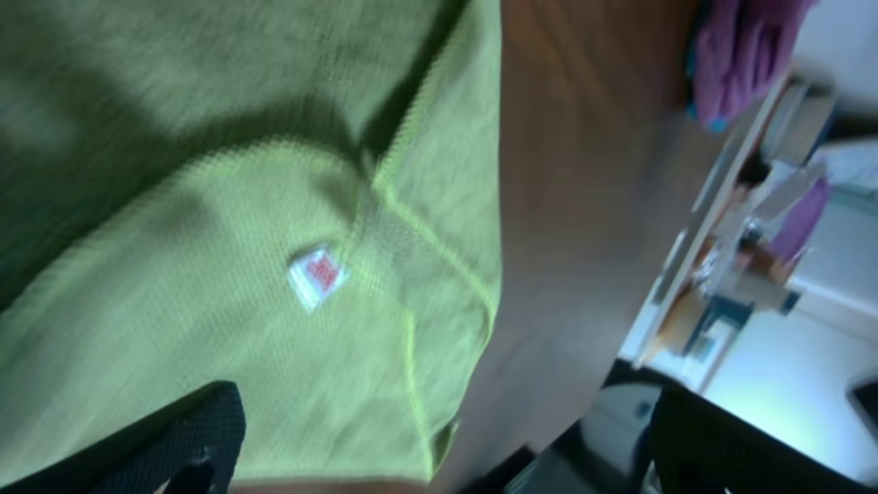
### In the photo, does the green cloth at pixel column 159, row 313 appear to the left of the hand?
Yep.

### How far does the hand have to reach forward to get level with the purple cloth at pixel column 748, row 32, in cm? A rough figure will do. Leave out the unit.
34

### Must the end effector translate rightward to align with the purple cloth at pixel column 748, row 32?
Yep.

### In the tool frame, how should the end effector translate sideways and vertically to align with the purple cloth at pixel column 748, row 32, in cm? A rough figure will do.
right by 26, then up by 7

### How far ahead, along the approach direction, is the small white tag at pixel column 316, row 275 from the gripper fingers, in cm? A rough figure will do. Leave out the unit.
7

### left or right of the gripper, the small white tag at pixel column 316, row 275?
left

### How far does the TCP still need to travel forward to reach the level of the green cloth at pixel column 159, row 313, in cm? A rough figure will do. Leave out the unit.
3

